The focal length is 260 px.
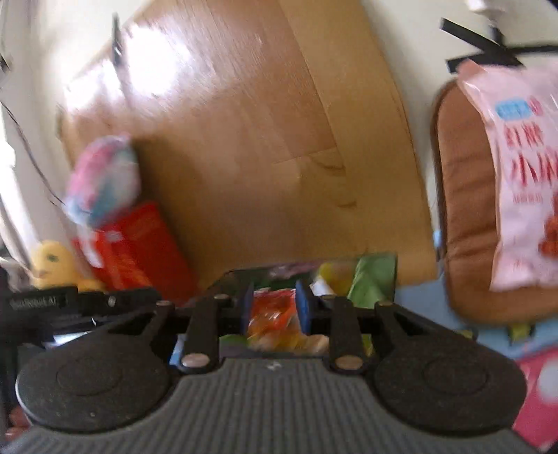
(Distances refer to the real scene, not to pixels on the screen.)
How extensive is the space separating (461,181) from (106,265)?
516mm

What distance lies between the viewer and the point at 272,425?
39mm

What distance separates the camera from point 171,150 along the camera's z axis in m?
0.368

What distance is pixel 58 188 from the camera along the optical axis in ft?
1.835

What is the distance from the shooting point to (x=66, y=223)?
1.874ft

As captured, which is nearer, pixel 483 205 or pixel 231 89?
pixel 483 205

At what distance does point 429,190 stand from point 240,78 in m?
0.246

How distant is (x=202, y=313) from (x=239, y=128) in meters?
0.267

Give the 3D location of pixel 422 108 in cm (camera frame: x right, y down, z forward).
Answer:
(14.1, -11.3, 20.4)

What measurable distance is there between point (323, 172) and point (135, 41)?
387 mm

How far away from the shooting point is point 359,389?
48 millimetres

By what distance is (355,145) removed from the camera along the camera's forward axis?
239mm

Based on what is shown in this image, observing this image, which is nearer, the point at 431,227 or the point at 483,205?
the point at 483,205

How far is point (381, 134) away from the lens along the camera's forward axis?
0.224 m

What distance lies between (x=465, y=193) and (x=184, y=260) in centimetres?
44.2

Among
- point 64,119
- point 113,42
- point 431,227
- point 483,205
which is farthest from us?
point 64,119

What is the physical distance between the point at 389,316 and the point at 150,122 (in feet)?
1.398

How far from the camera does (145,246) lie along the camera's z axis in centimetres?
38.6

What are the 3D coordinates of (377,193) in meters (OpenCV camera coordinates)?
(0.106, -0.034, 0.256)

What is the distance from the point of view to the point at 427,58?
0.182 m

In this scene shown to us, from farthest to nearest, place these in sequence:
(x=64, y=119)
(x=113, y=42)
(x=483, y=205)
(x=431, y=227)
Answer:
(x=64, y=119) → (x=113, y=42) → (x=431, y=227) → (x=483, y=205)

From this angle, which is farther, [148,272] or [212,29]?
[148,272]

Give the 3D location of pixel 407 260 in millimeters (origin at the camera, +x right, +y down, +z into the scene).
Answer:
(154, 40, 275)
